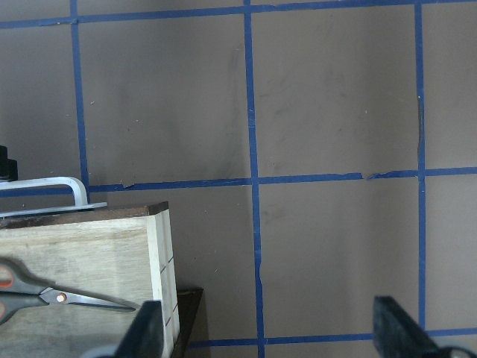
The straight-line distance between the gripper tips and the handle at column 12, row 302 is 34.2 cm.
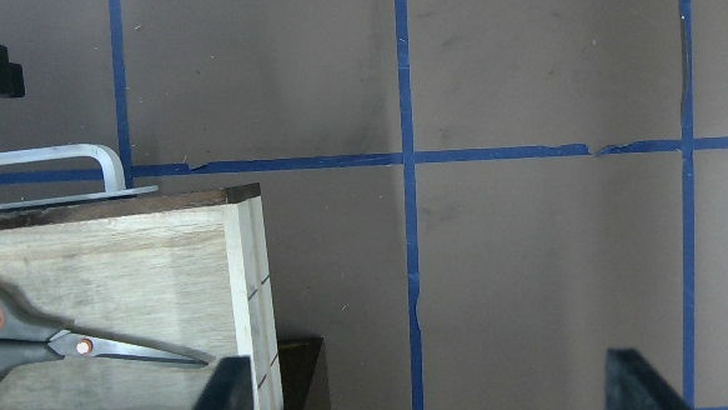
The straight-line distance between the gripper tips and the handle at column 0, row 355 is 34.5 cm.
